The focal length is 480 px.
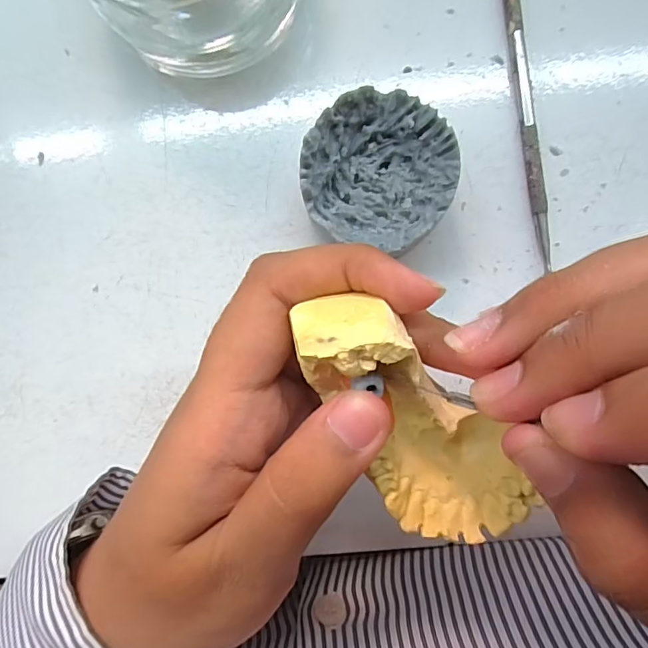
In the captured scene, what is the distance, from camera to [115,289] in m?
0.184

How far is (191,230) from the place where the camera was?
0.179 meters

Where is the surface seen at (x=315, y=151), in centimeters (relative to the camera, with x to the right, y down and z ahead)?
(-0.3, -5.6, 15.5)

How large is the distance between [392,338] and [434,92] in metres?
0.114

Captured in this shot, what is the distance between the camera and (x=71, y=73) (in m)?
0.178

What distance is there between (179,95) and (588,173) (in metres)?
0.152

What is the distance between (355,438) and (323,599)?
107 mm

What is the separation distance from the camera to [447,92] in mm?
171

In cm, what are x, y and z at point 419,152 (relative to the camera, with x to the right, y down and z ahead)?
(3.2, -5.7, 15.8)

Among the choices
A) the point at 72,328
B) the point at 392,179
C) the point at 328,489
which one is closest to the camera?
the point at 328,489

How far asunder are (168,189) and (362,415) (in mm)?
123

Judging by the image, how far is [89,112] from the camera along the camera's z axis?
0.179m

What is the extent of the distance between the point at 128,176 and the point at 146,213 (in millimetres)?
15

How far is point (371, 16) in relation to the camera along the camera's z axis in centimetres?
17.0

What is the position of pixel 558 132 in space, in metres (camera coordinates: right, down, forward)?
(0.084, -0.068, 0.170)

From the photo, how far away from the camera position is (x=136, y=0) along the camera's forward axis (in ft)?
0.504

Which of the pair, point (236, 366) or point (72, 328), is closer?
point (236, 366)

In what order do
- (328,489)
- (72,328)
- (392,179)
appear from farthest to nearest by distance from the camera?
1. (72,328)
2. (392,179)
3. (328,489)

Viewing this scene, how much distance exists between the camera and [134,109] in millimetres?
178

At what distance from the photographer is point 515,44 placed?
16.5 centimetres

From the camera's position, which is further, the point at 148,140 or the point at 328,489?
the point at 148,140

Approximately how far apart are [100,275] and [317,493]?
13.2 centimetres

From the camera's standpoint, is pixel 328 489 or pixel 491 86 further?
pixel 491 86
